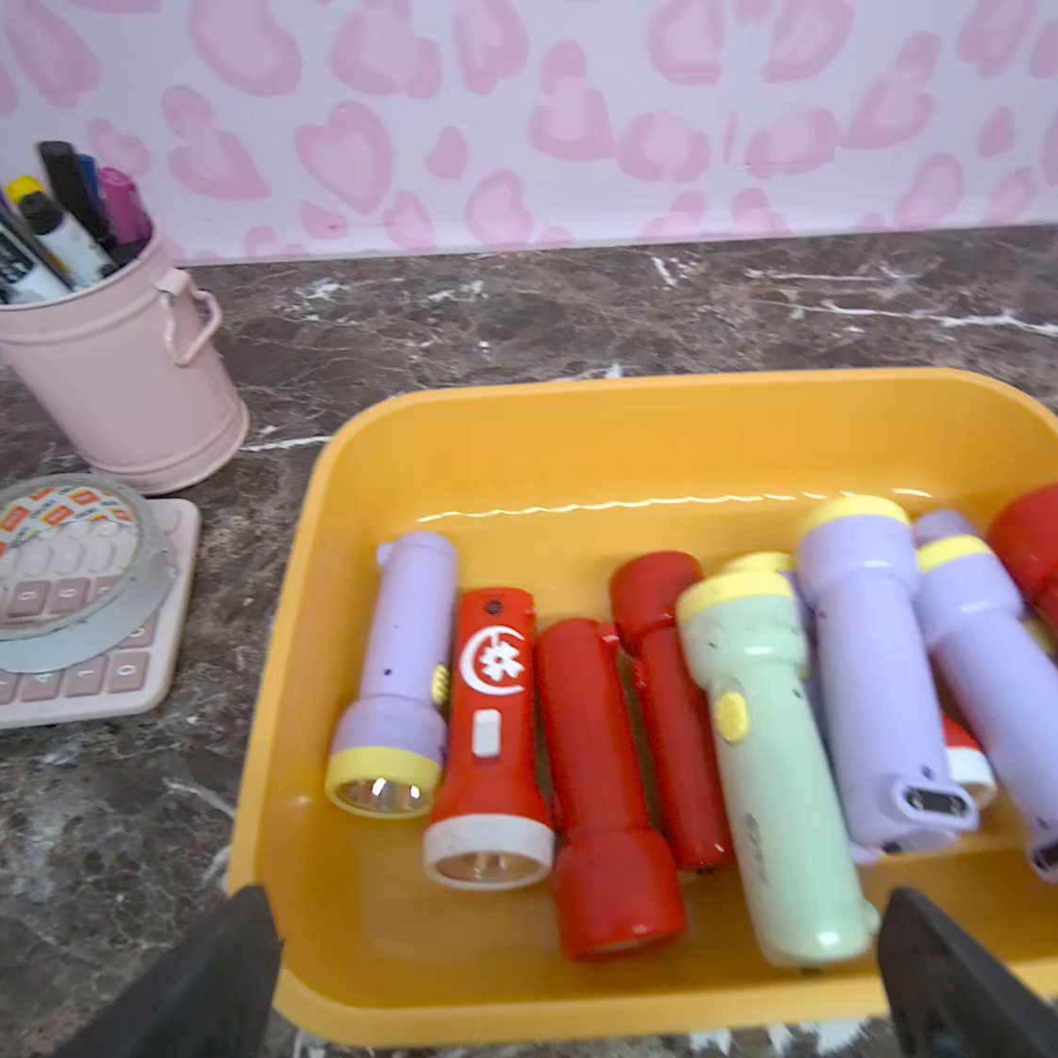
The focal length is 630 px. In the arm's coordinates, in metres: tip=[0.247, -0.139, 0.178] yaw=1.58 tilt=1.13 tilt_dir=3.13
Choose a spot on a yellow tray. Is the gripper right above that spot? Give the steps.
Yellow tray: pixel (566, 479)
Spot straight below the gripper: (562, 992)
Error right in the image ≈ 0.001 m
Error up in the image ≈ 0.225 m
Image right, in the arm's axes = (cos(yaw), sin(yaw)) = (cos(1.58), sin(1.58)) = (-0.009, 1.000)
Image up, in the arm's axes = (-sin(yaw), cos(yaw)) = (-1.000, -0.009)
Move = error right * image right + error up * image up = 0.001 * (-0.009, 1.000) + 0.225 * (-1.000, -0.009) = (-0.225, -0.001) m
Target = tip + move = (0.247, -0.139) + (-0.225, -0.001) = (0.022, -0.140) m
Length of the move = sqrt((-0.225)^2 + (-0.001)^2) = 0.225 m
Lined up (within 0.02 m)? 0.225 >= 0.02, so no
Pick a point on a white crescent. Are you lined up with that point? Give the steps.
White crescent: pixel (484, 636)
Spot straight below the gripper: (562, 992)
Error right in the image ≈ -0.035 m
Error up in the image ≈ 0.126 m
Image right, in the arm's axes = (cos(yaw), sin(yaw)) = (cos(1.58), sin(1.58)) = (-0.009, 1.000)
Image up, in the arm's axes = (-sin(yaw), cos(yaw)) = (-1.000, -0.009)
Move = error right * image right + error up * image up = -0.035 * (-0.009, 1.000) + 0.126 * (-1.000, -0.009) = (-0.126, -0.036) m
Target = tip + move = (0.247, -0.139) + (-0.126, -0.036) = (0.121, -0.175) m
Length of the move = sqrt((-0.126)^2 + (-0.036)^2) = 0.131 m
Lined up (within 0.02 m)? 0.131 >= 0.02, so no
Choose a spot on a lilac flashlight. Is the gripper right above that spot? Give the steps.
Lilac flashlight: pixel (384, 768)
Spot straight below the gripper: (562, 992)
Error right in the image ≈ -0.065 m
Error up in the image ≈ 0.068 m
Image right, in the arm's axes = (cos(yaw), sin(yaw)) = (cos(1.58), sin(1.58)) = (-0.009, 1.000)
Image up, in the arm's axes = (-sin(yaw), cos(yaw)) = (-1.000, -0.009)
Move = error right * image right + error up * image up = -0.065 * (-0.009, 1.000) + 0.068 * (-1.000, -0.009) = (-0.067, -0.066) m
Target = tip + move = (0.247, -0.139) + (-0.067, -0.066) = (0.180, -0.205) m
Length of the move = sqrt((-0.067)^2 + (-0.066)^2) = 0.094 m
Lined up (within 0.02 m)? 0.094 >= 0.02, so no
